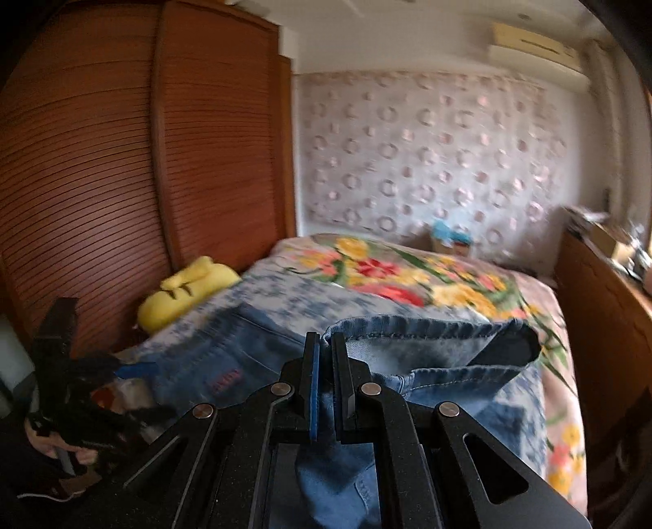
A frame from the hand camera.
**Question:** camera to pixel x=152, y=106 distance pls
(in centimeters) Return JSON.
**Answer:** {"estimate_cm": 58.7}

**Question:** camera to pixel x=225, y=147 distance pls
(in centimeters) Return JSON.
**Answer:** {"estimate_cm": 95.3}

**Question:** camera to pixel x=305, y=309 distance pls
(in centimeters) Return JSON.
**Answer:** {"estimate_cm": 54.0}

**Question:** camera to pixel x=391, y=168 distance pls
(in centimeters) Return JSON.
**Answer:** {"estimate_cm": 190.6}

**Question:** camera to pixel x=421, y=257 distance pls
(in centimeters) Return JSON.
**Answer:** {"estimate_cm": 134.8}

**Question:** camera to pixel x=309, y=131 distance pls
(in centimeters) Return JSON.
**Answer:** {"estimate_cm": 206.2}

